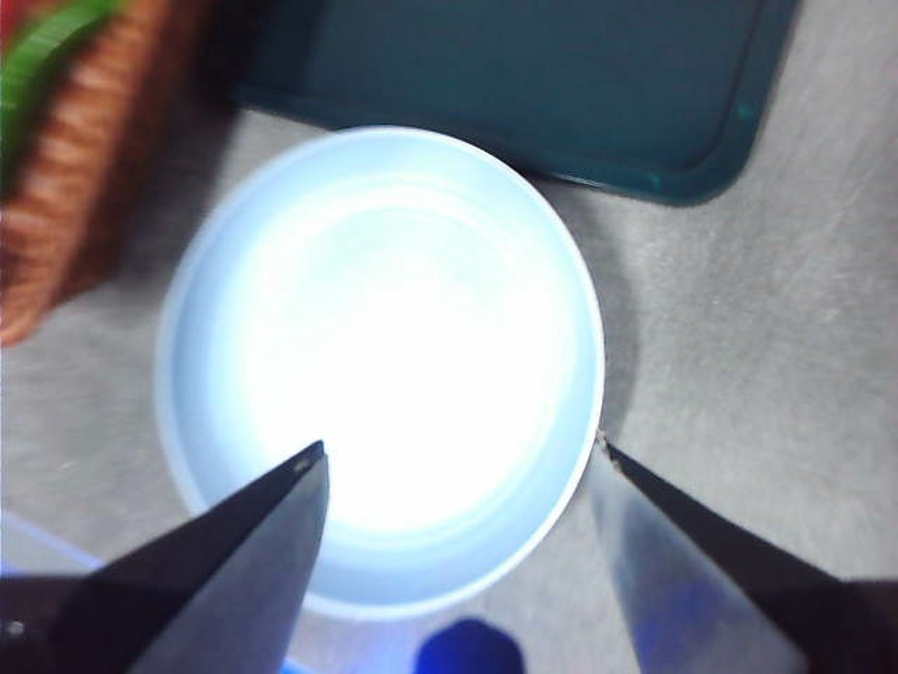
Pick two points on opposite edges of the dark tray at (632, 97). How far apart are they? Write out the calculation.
True span ≈ 23.8 cm
Edge pixels: (242, 101), (765, 101)
Apparent span = 765 - 242 = 523 px
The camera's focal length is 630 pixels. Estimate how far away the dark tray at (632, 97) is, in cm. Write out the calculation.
Distance from the camera = focal length · true span / apparent span = 630 · 23.8 / 523 = 28.7 cm
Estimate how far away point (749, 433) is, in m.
0.243
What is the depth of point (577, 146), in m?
0.269
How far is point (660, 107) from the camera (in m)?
0.260
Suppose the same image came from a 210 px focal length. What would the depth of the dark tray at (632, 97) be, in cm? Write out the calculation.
Distance from the camera = focal length · true span / apparent span = 210 · 23.8 / 523 = 9.6 cm
